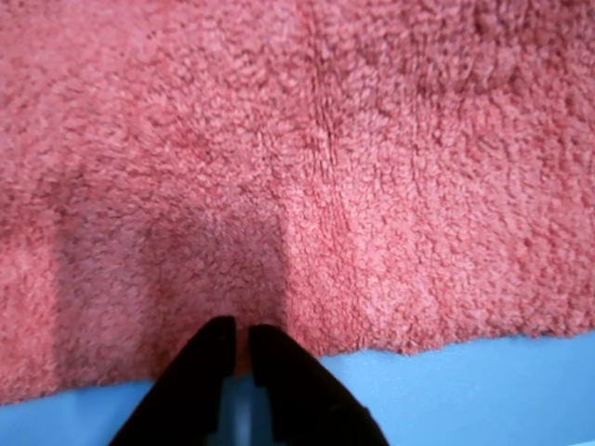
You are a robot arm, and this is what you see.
Euclidean the surface at (313, 240)–the surface at (53, 359):
0.064m
the surface at (403, 323) camera range:
0.136m
camera depth of the surface at (244, 292):
0.135m
camera range to the surface at (309, 230):
0.133m
